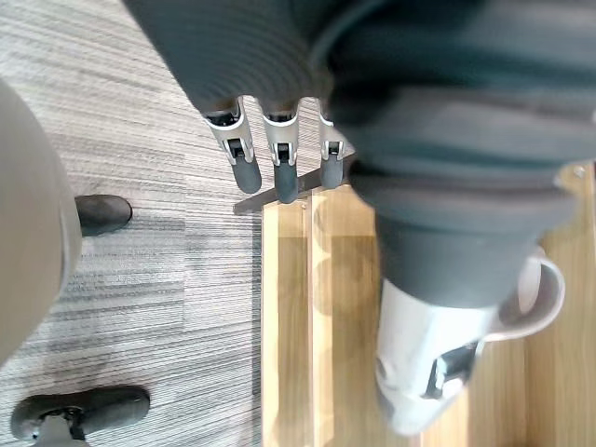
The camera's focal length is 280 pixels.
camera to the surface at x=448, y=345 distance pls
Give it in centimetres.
6.5 cm
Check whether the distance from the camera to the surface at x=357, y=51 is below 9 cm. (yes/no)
yes
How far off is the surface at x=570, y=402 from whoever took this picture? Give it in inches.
11.5 in
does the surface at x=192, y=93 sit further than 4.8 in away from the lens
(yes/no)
no
